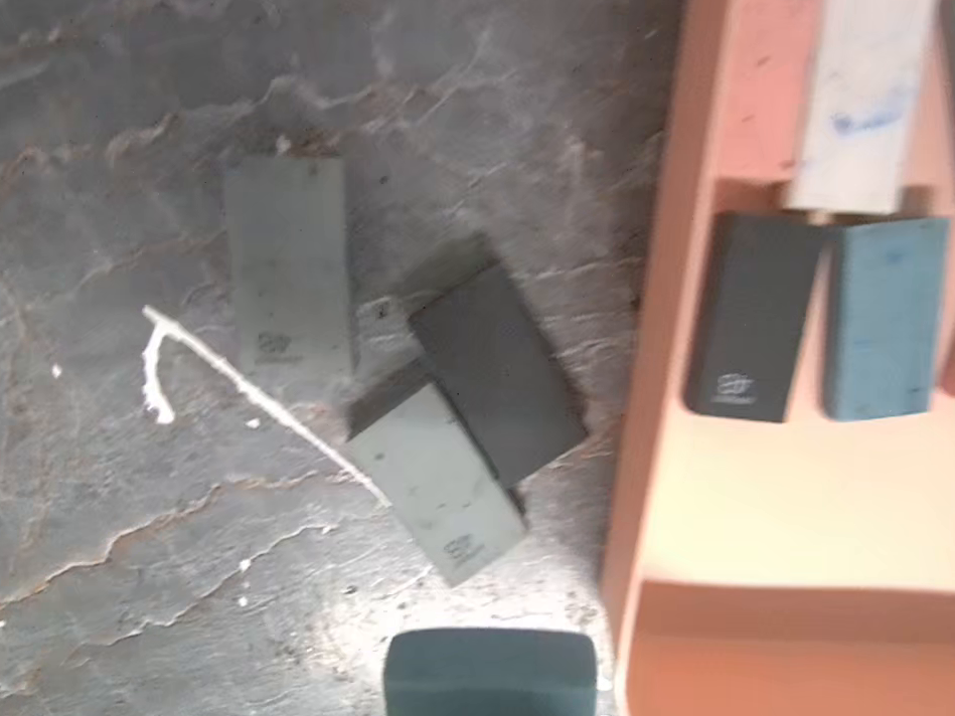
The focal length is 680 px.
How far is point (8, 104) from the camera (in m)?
0.138
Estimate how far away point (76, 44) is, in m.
0.136
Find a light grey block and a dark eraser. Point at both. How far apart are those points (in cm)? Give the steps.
Light grey block: pixel (282, 194), depth ≈ 14.0 cm
Dark eraser: pixel (758, 291), depth ≈ 15.5 cm
Gap in the image plane ≈ 10.5 cm
Depth gap = 15.5 - 14.0 = 1.5 cm
Total distance = √(gap in the image plane² + depth gap²) = √(10.5² + 1.5²) = 10.6 cm
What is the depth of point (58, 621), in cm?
16.9
